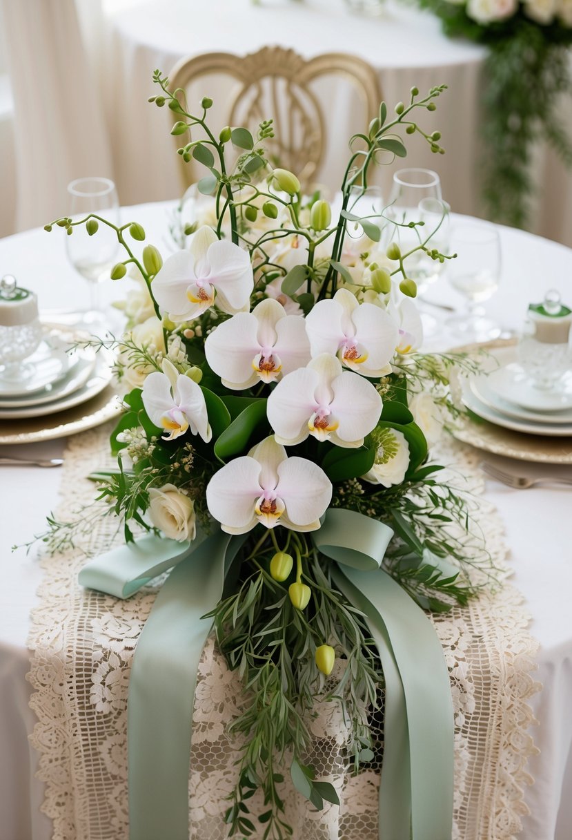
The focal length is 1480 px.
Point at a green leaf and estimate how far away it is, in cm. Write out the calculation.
Position in the image: (241, 431)
Endpoints: (218, 458), (265, 400)
Size in the image = sqrt((265 - 218)**2 + (458 - 400)**2) = 75 px
Real size ~ 6.9 cm
Distance from the camera = focal length * real size / size in the image = 1480 * 6.9 / 75 = 136.2 cm
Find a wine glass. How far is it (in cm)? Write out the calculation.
Position in the image: (97, 244)
Endpoints: (92, 178), (94, 321)
Size in the image = sqrt((94 - 92)**2 + (321 - 178)**2) = 143 px
Real size ~ 18.8 cm
Distance from the camera = focal length * real size / size in the image = 1480 * 18.8 / 143 = 194.6 cm
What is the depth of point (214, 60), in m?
2.643
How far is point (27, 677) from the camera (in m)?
1.389
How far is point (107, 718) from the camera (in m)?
1.400
